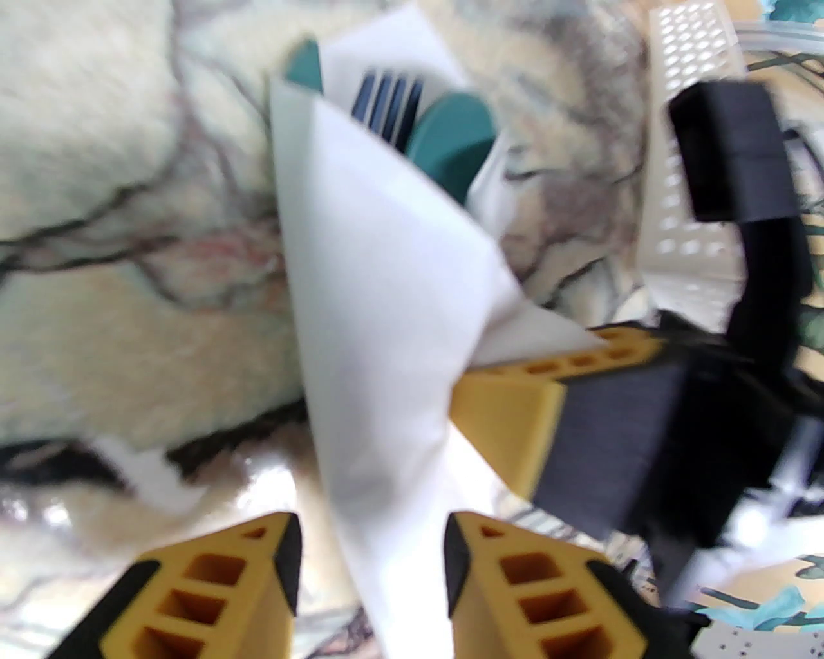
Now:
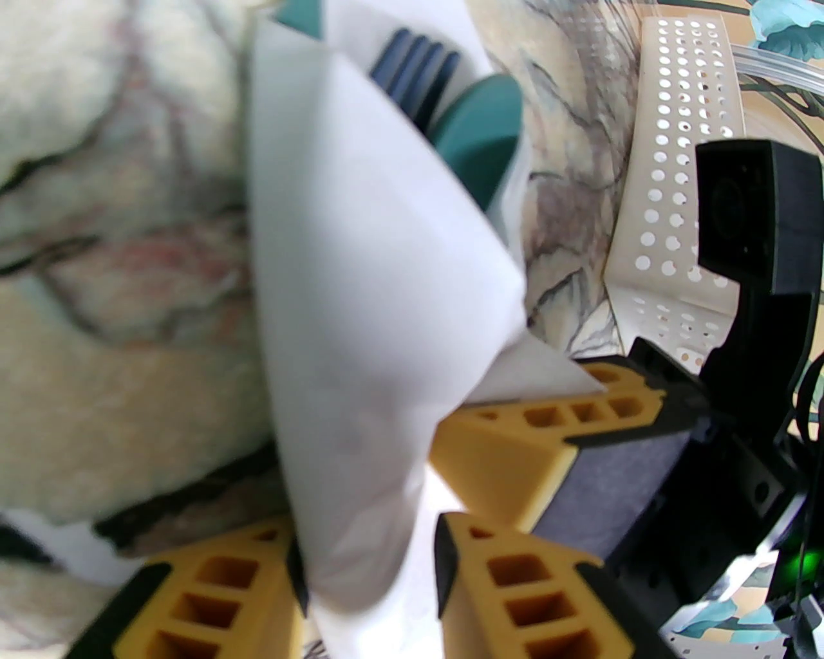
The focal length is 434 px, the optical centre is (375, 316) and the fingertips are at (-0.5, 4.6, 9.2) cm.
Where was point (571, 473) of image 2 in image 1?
[565, 410]
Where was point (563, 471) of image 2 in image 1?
[556, 407]
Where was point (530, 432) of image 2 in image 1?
[525, 377]
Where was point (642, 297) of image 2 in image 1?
[670, 279]
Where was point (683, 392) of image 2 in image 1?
[683, 336]
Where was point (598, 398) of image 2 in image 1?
[599, 350]
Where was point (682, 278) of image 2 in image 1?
[703, 255]
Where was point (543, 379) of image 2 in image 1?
[546, 339]
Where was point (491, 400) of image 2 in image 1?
[500, 361]
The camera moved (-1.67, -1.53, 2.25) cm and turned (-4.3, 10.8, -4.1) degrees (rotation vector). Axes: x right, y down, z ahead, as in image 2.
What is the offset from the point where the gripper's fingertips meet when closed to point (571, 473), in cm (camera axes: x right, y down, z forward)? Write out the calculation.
Same point in image 1: (565, 410)
Lens distortion: too large to triangulate
Depth by eye: about 8.1 cm
Right of the camera: about 4.2 cm
Down from the camera: about 3.4 cm
Offset = (right, down, depth) - fingertips = (4.2, 3.4, 8.1) - (-0.5, 4.6, 9.2) = (4.7, -1.2, -1.1) cm
Between the fingers? maybe
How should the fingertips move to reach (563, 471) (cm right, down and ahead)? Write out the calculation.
Same point in image 1: (556, 407)
Lens distortion: too large to triangulate
Depth by eye: about 8.1 cm
Right of the camera: about 4.0 cm
Down from the camera: about 3.3 cm
Offset = (right, down, depth) - fingertips = (4.0, 3.3, 8.1) - (-0.5, 4.6, 9.2) = (4.5, -1.3, -1.1) cm
Between the fingers? maybe
